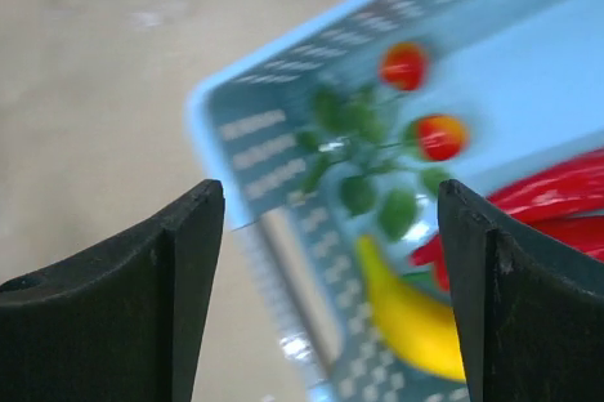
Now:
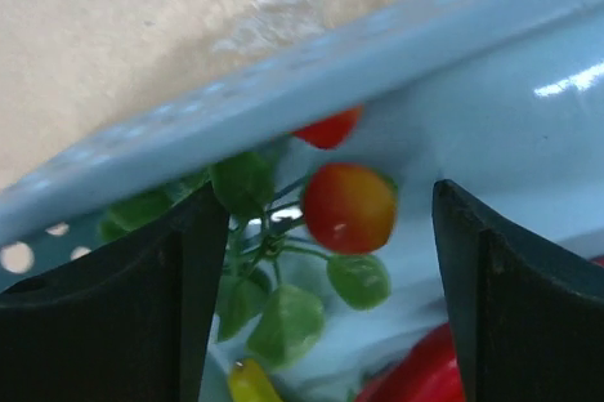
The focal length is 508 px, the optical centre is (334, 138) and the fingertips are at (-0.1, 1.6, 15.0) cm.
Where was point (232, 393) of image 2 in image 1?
[356, 253]
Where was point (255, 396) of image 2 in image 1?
[370, 257]
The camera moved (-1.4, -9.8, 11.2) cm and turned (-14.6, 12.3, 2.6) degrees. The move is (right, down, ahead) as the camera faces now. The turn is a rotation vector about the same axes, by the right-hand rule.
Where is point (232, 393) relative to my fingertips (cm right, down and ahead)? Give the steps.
Same point in image 1: (356, 253)
Lens distortion: small
Corrected for the turn = (356, 253) rotated by (14.6, -12.3, -2.6) degrees = (249, 123)
Shift in y = 123 − 393 = -270 px
Pixels from centre = 123 − 138 = -15 px
Depth = (focal length × move down − pixels from centre × move ahead) ÷ shift = (508 × (-9.8) − (-15) × 11.2) ÷ (-270) = (-4978.4 − (-168)) ÷ (-270) = -4810.4 ÷ (-270) = 17.8 cm
Right of the camera = (x − centre x) × depth ÷ focal length = (232 − 334) × 17.8 ÷ 508 = -3.6 cm
Down from the camera = (y − centre y) × depth ÷ focal length = (393 − 138) × 17.8 ÷ 508 = 8.9 cm
Offset = (right, down, depth) − fingertips = (-3.6, 8.9, 17.8) − (-0.1, 1.6, 15.0) = (-3.5, 7.3, 2.8) cm
Between the fingers? no
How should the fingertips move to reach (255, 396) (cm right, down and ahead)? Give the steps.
Same point in image 1: (370, 257)
Lens distortion: small
Corrected for the turn = (370, 257) rotated by (14.6, -12.3, -2.6) degrees = (263, 126)
Shift in y = 126 − 396 = -270 px
Pixels from centre = 126 − 138 = -12 px
Depth = (focal length × move down − pixels from centre × move ahead) ÷ shift = (508 × (-9.8) − (-12) × 11.2) ÷ (-270) = (-4978.4 − (-134.4)) ÷ (-270) = -4844 ÷ (-270) = 17.9 cm
Right of the camera = (x − centre x) × depth ÷ focal length = (255 − 334) × 17.9 ÷ 508 = -2.8 cm
Down from the camera = (y − centre y) × depth ÷ focal length = (396 − 138) × 17.9 ÷ 508 = 9.1 cm
Offset = (right, down, depth) − fingertips = (-2.8, 9.1, 17.9) − (-0.1, 1.6, 15.0) = (-2.7, 7.5, 2.9) cm
Between the fingers? no
